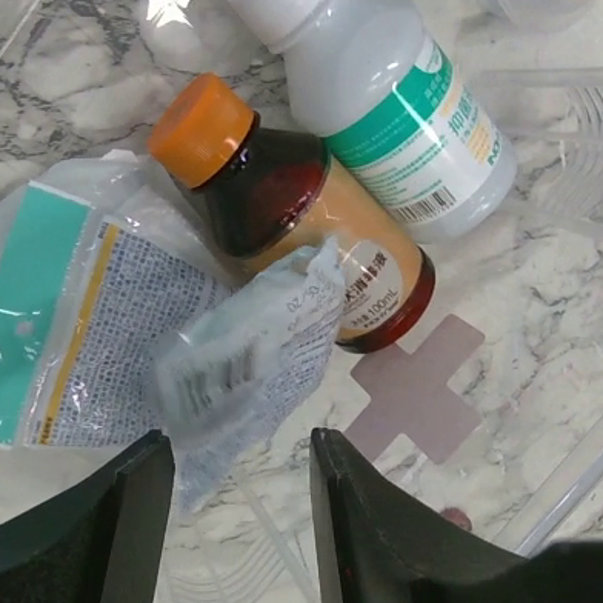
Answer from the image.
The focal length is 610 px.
In the approach direction, what's the distance between the fingertips and the brown bottle at (279, 196)? Answer: approx. 2.5 inches
How far ahead of the fingertips is the white bottle at (374, 88), measured along the gripper's pointing direction? Answer: approx. 3.4 inches
To center the gripper on the white bottle at (374, 88), go left or right? Answer: right
gripper to the brown bottle at (279, 196): go left or go right? Answer: right
